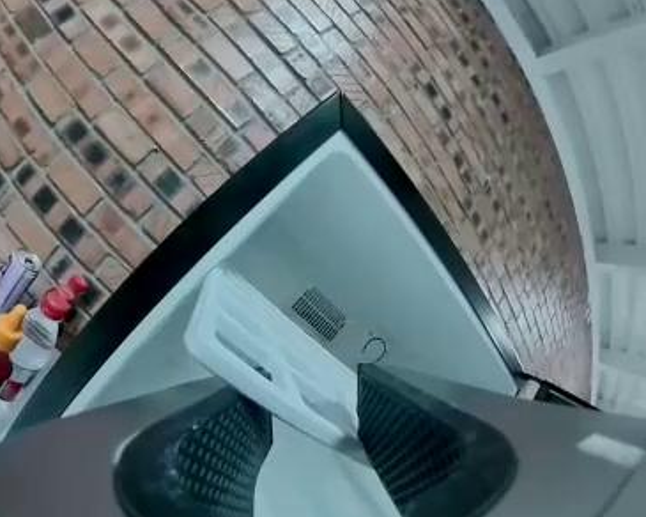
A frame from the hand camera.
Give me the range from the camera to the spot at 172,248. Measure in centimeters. 13 centimeters
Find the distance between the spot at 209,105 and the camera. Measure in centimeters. 42 centimeters
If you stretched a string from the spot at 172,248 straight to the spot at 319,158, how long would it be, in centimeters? 10 centimeters
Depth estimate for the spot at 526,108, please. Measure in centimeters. 87 centimeters
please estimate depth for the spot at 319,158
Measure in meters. 0.16 meters
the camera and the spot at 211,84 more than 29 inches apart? no
